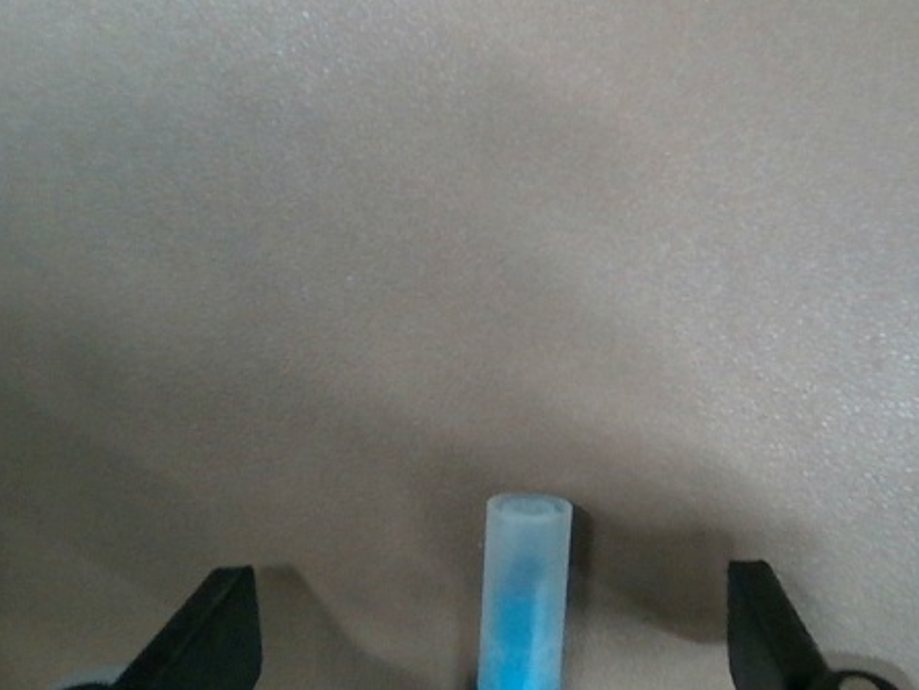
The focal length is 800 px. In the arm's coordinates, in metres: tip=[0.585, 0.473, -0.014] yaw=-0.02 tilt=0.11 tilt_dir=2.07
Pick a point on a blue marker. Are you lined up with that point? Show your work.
Blue marker: at (518, 666)
Where the gripper would land: (494, 577)
Gap right in the image ≈ 0.006 m
Gap up in the image ≈ -0.007 m
Image right, in the arm's axes = (cos(yaw), sin(yaw)) = (cos(-0.02), sin(-0.02)) = (1.000, -0.020)
Image up, in the arm's axes = (-sin(yaw), cos(yaw)) = (0.020, 1.000)
Move = gap right × image right + gap up × image up = 0.006 × (1.000, -0.020) + (-0.007) × (0.020, 1.000) = (0.006, -0.007) m
Target = tip + move = (0.585, 0.473) + (0.006, -0.007) = (0.591, 0.466) m
Distance to move = √(0.006² + (-0.007)²) = 0.009 m
Lined up (within 0.02 m)? 0.009 < 0.02, so yes
